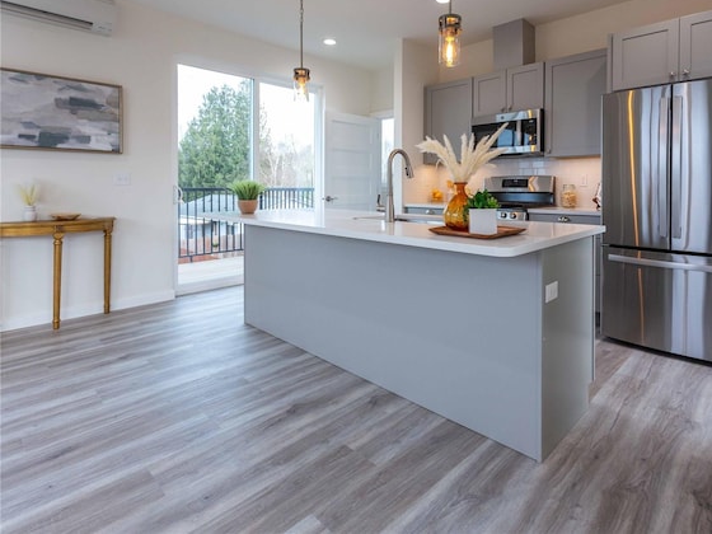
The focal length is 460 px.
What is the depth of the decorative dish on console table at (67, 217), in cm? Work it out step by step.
Endpoints: (50, 217), (80, 216)
Actual span ≈ 24.9 cm
Span in the image = sqrt((80 - 50)^2 + (217 - 216)^2) = 30 px
Distance from the camera = focal length * actual span / span in the image = 460 * 24.9 / 30 = 381.8 cm
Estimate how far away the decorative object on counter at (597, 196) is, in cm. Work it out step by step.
Endpoints: (599, 182), (598, 209)
Actual span ≈ 25.9 cm
Span in the image = sqrt((599 - 598)^2 + (209 - 182)^2) = 27 px
Distance from the camera = focal length * actual span / span in the image = 460 * 25.9 / 27 = 441.3 cm
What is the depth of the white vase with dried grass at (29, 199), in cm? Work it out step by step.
Endpoints: (28, 183), (34, 220)
Actual span ≈ 30.4 cm
Span in the image = sqrt((34 - 28)^2 + (220 - 183)^2) = 37 px
Distance from the camera = focal length * actual span / span in the image = 460 * 30.4 / 37 = 377.9 cm
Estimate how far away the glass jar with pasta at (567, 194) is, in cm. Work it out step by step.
Endpoints: (568, 183), (568, 208)
Actual span ≈ 24.4 cm
Span in the image = 208 - 183 = 25 px
Distance from the camera = focal length * actual span / span in the image = 460 * 24.4 / 25 = 449.0 cm
